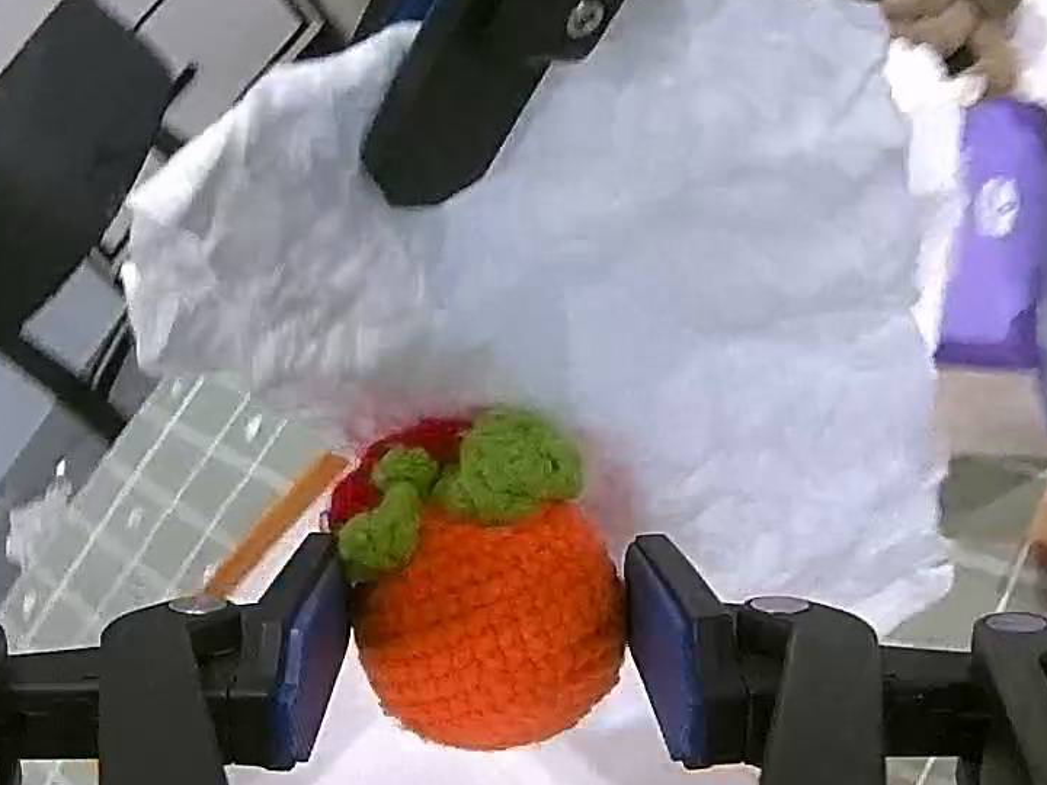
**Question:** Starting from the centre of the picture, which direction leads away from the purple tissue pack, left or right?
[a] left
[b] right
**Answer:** a

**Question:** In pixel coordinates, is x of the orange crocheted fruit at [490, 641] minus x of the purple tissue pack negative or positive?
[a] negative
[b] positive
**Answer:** a

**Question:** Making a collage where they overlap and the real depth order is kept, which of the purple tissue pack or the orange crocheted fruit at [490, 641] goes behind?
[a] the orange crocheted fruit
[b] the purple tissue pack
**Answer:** b

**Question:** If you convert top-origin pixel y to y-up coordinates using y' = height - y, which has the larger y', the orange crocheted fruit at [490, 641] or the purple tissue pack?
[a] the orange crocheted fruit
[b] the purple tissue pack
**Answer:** b

